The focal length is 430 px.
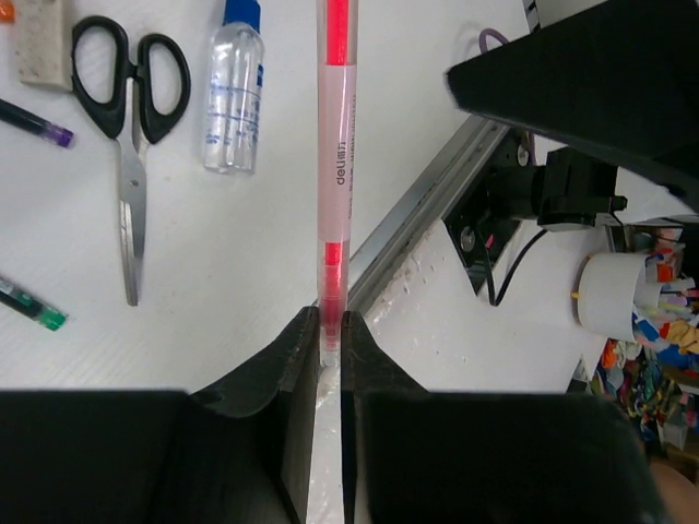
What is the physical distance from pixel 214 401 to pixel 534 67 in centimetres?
13.2

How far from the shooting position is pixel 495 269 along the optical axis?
54.2cm

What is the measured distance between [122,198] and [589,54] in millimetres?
230

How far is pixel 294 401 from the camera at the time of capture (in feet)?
0.300

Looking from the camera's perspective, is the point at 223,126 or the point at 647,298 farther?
the point at 647,298

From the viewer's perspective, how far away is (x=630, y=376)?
114.12 inches

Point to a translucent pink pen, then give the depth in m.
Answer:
[338, 164], 0.119 m

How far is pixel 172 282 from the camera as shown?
0.876 feet

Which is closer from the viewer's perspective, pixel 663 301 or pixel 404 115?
pixel 404 115

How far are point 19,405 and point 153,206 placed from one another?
24.3 cm

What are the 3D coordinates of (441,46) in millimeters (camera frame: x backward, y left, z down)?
(-429, -98, -225)

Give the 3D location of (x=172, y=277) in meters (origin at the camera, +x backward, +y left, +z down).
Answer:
(-0.267, 0.109, 0.006)

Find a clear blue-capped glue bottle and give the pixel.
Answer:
[233,110]

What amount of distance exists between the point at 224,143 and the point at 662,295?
2.382 ft

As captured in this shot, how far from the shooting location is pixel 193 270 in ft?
0.905

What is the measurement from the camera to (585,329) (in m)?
0.752

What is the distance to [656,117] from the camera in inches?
4.99

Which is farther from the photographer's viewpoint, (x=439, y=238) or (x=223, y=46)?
(x=439, y=238)

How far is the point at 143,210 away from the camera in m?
0.247
